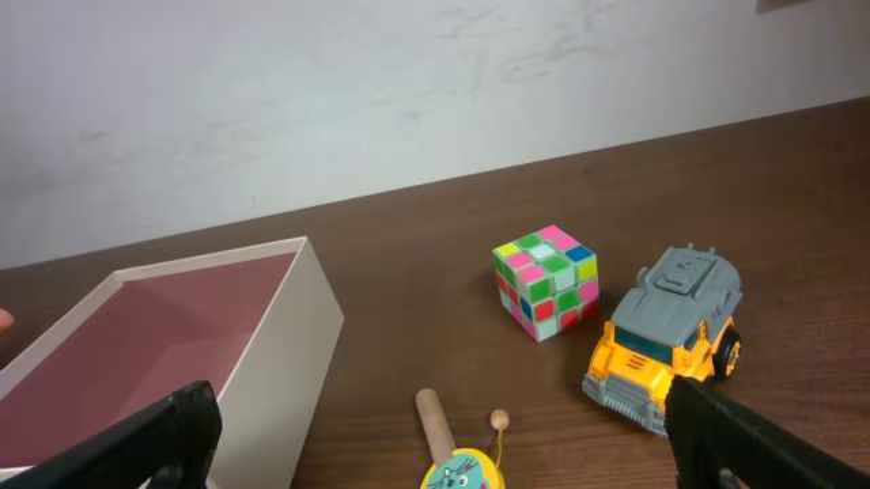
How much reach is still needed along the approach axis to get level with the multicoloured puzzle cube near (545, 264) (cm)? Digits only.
20.7

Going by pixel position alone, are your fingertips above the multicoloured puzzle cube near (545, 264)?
no

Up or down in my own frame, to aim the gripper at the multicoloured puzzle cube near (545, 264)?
down

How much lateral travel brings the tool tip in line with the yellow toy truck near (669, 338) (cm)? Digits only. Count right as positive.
+12.1

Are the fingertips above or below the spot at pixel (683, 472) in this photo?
above

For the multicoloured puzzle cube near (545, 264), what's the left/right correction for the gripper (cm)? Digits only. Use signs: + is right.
+8.0

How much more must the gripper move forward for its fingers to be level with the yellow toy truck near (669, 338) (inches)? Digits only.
4.4

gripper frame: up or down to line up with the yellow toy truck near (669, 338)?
down

